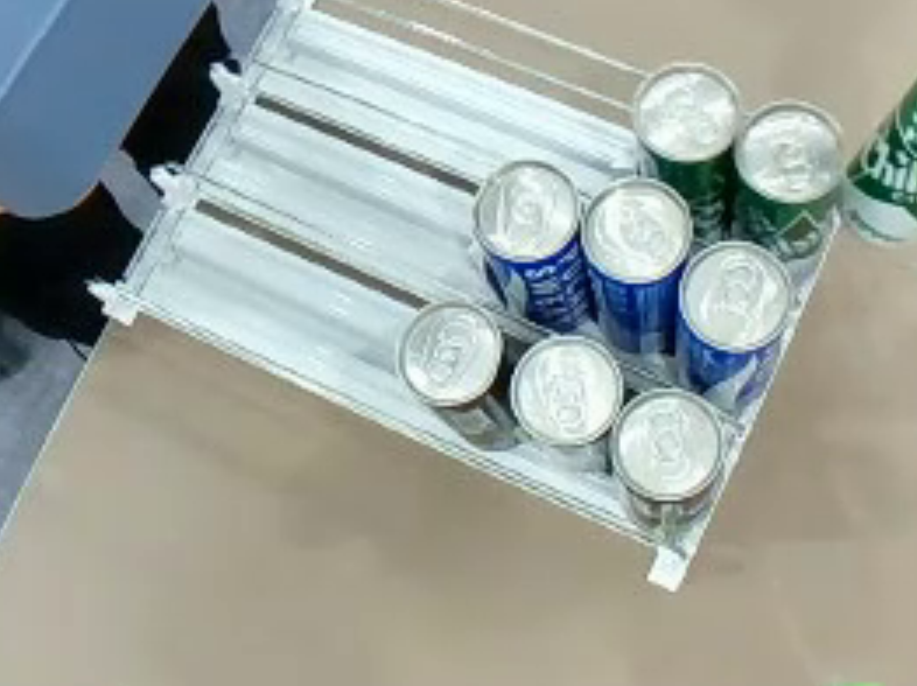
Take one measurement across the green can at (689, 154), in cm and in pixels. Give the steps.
True size ≈ 4.1 cm
Edge pixels: (642, 154), (729, 154)
Size in pixels = 729 - 642 = 87 px
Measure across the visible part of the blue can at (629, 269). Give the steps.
True size ≈ 4.1 cm
Edge pixels: (591, 264), (681, 278)
Size in pixels = sqrt((681 - 591)^2 + (278 - 264)^2) = 91 px
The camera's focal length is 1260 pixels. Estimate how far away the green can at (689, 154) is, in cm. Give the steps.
Distance = focal length * true size / size in pixels = 1260 * 4.1 / 87 = 59.4 cm
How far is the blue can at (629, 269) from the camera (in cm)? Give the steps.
Distance = focal length * true size / size in pixels = 1260 * 4.1 / 91 = 56.8 cm
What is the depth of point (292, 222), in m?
0.749
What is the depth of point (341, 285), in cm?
73.4
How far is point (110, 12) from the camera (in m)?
0.482
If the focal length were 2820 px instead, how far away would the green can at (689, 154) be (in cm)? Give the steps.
Distance = focal length * true size / size in pixels = 2820 * 4.1 / 87 = 132.9 cm
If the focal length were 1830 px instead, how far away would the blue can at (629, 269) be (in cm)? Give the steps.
Distance = focal length * true size / size in pixels = 1830 * 4.1 / 91 = 82.5 cm
